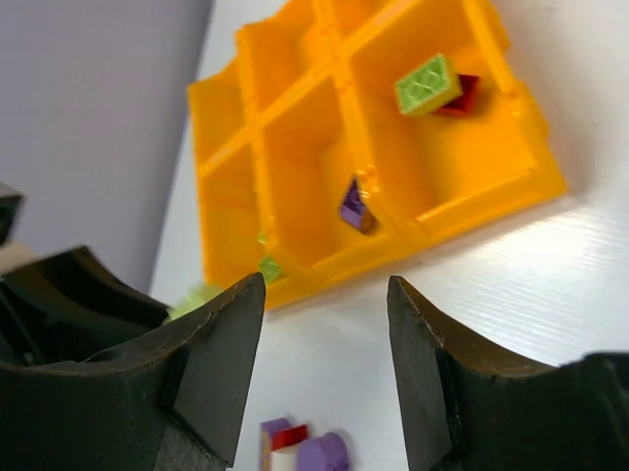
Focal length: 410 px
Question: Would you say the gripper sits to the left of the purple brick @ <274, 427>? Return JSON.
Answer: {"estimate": false}

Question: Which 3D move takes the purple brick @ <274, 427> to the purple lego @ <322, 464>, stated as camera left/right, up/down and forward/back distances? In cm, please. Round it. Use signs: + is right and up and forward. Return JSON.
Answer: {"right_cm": 5, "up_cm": 0, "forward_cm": -6}

